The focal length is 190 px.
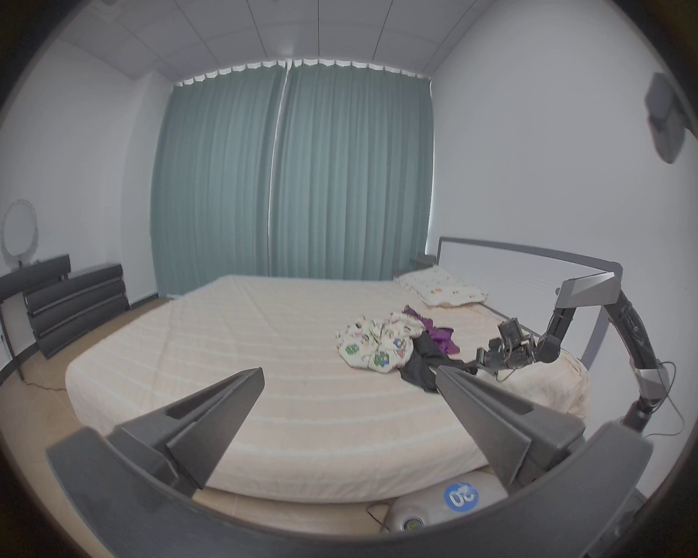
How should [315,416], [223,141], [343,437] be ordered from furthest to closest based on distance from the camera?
[223,141]
[315,416]
[343,437]

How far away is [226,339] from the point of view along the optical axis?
633mm

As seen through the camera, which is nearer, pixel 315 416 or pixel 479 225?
pixel 315 416

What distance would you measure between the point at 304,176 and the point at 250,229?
2.539 feet

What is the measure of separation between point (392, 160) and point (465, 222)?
101.7cm

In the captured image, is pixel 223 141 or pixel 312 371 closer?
pixel 312 371

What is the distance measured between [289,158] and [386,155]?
3.298 ft

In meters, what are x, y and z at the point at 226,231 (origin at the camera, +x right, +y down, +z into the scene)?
(-1.301, -0.504, 1.773)

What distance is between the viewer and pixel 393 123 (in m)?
1.65

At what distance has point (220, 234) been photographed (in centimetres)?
177.4

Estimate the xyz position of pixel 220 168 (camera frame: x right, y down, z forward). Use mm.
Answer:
(-1357, -1175, 1592)

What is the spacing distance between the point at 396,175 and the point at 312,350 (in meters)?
1.89

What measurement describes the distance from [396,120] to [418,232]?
50.55 inches

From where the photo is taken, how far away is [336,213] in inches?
72.71

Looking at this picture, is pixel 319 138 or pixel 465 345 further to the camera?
pixel 319 138

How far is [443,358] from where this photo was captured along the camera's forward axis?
0.56 meters

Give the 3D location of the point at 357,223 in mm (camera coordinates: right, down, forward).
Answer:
(97, -566, 1894)

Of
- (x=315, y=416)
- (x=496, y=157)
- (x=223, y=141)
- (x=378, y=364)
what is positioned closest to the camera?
(x=315, y=416)

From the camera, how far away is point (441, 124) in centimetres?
151.5

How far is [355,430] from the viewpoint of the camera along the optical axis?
13.76 inches

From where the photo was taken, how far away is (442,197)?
5.436ft

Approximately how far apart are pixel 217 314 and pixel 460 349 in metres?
1.13

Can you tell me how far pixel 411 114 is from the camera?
1.64 m
